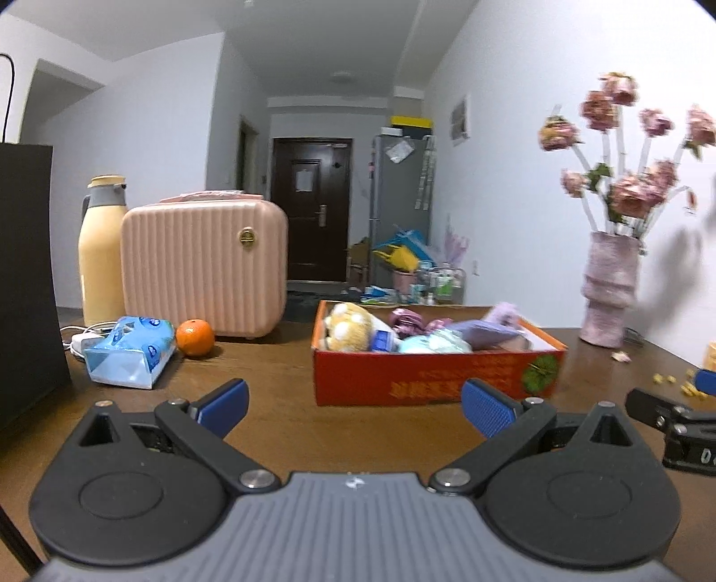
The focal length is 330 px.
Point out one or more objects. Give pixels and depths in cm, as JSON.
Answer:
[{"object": "yellow flask", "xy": [101, 251], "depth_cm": 50.3}, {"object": "yellow plush toy", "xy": [347, 329], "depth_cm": 43.5}, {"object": "red cardboard box", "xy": [430, 378], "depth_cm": 37.0}, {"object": "blue wipes pack", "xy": [130, 352], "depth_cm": 34.6}, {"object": "pink case", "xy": [206, 267], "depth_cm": 50.9}]

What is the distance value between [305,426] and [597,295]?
61.8 cm

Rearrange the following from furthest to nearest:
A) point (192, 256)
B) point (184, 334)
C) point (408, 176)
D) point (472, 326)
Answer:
point (408, 176) → point (192, 256) → point (184, 334) → point (472, 326)

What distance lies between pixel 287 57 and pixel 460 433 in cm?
377.0

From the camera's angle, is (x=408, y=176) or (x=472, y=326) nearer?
(x=472, y=326)

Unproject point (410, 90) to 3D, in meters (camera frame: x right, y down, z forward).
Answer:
(0.628, -2.425, 3.316)

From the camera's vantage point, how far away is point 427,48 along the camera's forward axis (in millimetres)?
2338

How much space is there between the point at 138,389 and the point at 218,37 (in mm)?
3182

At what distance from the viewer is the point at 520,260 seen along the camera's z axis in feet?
4.619

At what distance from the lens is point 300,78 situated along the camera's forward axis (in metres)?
3.423

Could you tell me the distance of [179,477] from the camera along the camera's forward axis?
0.176 ft

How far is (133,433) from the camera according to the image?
0.069 metres

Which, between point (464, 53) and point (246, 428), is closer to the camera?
point (246, 428)

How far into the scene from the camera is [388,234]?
10.120ft

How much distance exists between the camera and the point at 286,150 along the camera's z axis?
4492mm

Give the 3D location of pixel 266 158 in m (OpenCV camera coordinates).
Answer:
(-1.278, -1.981, 4.326)

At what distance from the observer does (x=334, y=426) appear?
335 mm

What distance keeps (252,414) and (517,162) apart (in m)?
1.570
